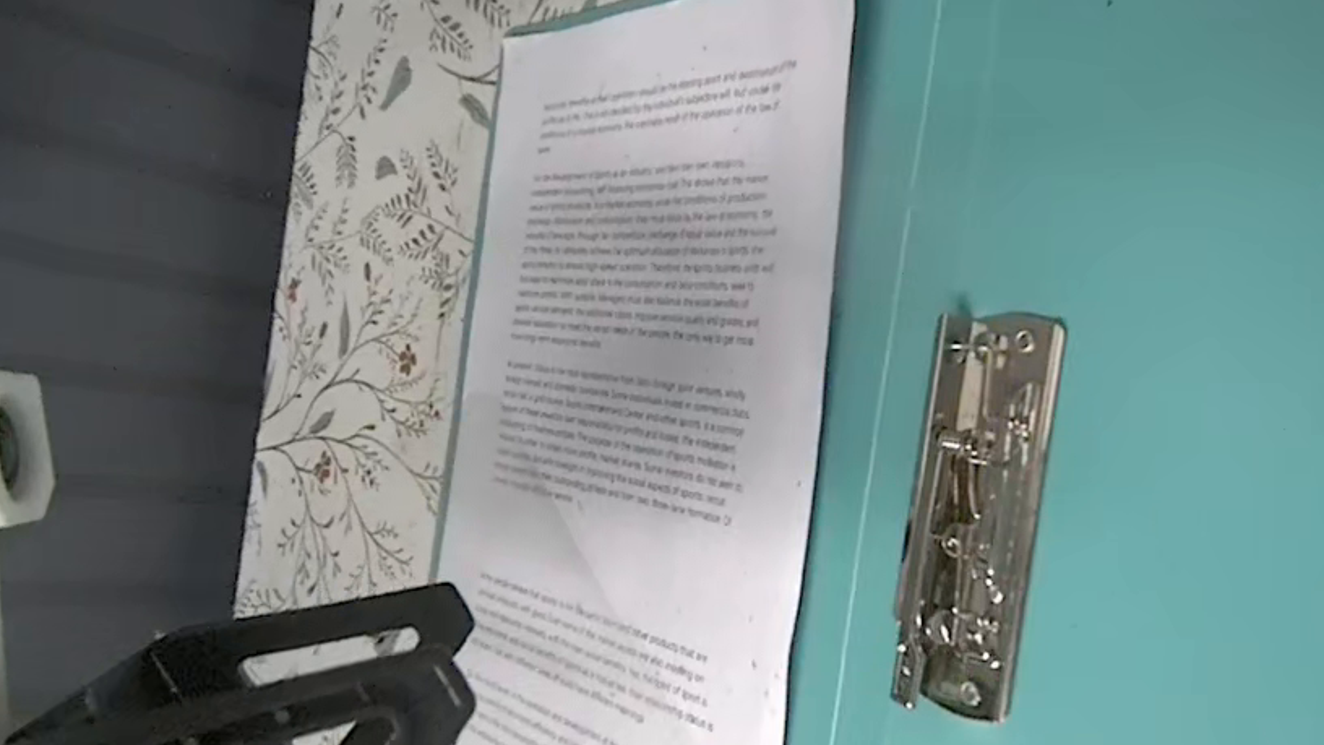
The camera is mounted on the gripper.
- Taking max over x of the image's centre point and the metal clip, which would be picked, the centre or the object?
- The object.
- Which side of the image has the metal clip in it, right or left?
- Right.
